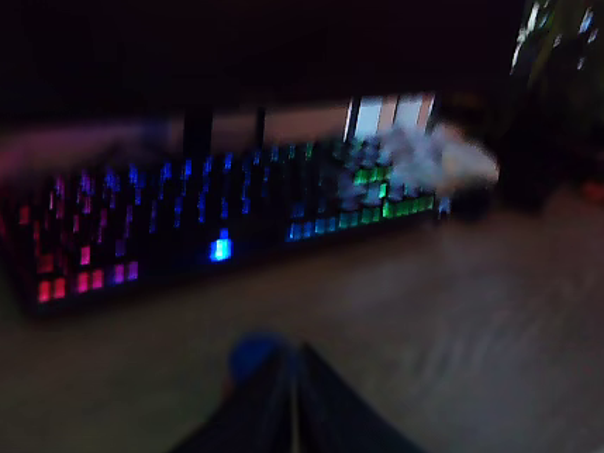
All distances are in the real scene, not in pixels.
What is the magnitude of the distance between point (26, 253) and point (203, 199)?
0.450 feet

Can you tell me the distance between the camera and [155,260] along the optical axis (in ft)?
1.37

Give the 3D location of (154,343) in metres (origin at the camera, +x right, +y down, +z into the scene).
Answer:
(-0.091, 0.073, 0.389)

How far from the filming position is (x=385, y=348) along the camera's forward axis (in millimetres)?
415

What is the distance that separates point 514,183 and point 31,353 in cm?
46.1

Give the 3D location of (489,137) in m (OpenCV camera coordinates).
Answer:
(0.205, -0.098, 0.713)

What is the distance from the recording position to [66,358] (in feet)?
1.21

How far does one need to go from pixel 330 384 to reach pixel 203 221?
14.04 inches

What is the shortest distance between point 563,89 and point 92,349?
1.881 feet

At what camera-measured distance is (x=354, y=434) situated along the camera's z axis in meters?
0.09

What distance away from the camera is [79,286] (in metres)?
0.39

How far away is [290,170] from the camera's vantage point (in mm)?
542

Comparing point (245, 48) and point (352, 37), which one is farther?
point (352, 37)

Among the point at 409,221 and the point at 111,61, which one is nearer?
the point at 111,61

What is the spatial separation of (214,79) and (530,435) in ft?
0.99

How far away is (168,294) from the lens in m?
0.43

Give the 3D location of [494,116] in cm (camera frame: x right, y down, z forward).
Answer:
(20.8, -12.0, 70.1)

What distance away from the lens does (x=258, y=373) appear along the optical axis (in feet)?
0.37

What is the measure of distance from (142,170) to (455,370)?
0.28 metres

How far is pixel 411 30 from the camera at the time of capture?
1.705ft

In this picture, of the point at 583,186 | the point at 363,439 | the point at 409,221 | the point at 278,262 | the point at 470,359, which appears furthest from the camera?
the point at 583,186

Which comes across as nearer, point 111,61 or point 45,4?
point 45,4

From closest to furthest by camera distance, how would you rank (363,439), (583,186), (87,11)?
(363,439) < (87,11) < (583,186)
